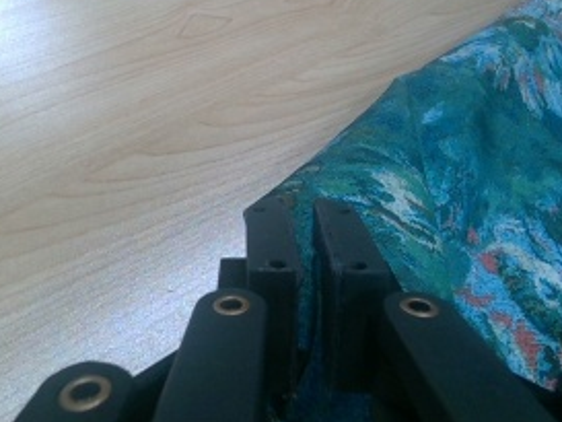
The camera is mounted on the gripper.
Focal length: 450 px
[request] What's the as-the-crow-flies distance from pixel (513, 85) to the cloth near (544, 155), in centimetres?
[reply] 3.9 cm
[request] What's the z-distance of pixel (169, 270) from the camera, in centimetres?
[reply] 14.8 cm
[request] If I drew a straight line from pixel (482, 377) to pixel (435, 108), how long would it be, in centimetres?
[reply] 15.9 cm
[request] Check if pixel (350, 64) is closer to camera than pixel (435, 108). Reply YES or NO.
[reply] NO
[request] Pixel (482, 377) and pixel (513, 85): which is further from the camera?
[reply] Pixel (513, 85)
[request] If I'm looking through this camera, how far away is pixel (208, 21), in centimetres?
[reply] 22.3 cm
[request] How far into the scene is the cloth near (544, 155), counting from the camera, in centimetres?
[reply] 20.9 cm
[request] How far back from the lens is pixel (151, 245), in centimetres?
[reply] 15.1 cm
